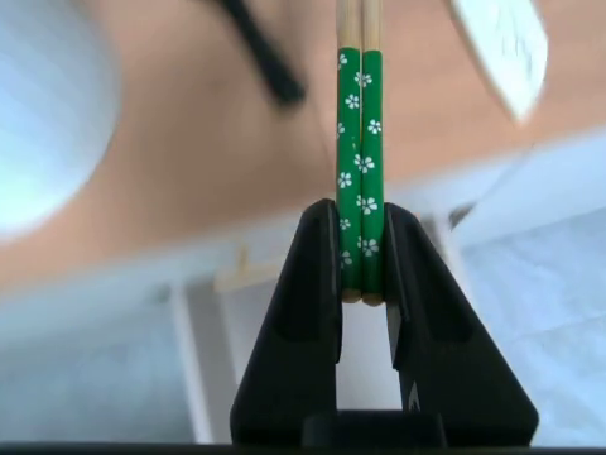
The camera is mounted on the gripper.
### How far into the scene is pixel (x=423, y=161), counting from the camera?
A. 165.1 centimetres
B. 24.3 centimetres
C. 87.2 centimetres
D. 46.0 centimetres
B. 24.3 centimetres

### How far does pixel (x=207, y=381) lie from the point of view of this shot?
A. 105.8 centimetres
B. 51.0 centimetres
B. 51.0 centimetres

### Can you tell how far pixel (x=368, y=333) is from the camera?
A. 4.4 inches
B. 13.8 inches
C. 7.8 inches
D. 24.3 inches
D. 24.3 inches

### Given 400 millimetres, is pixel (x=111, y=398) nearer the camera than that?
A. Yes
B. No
B. No

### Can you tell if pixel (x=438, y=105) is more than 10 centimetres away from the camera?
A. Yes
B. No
A. Yes

